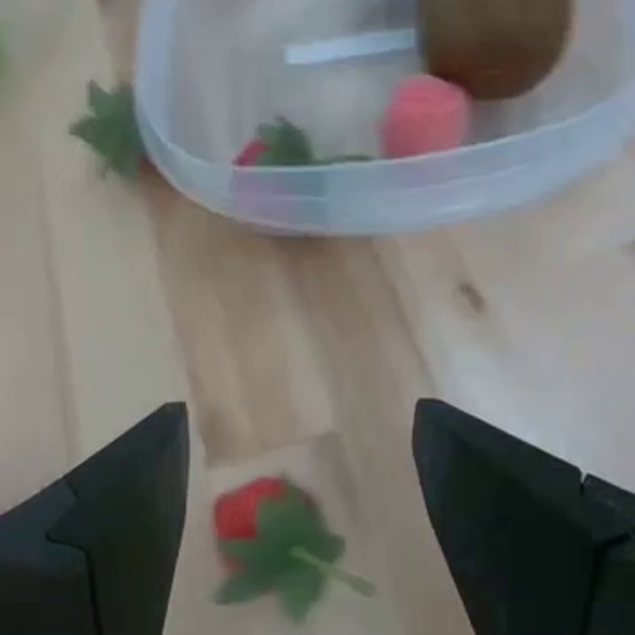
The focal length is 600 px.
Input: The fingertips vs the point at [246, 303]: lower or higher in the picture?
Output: Lower.
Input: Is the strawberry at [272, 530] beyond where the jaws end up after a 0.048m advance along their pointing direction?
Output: No.
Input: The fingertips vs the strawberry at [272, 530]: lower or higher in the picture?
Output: Higher.
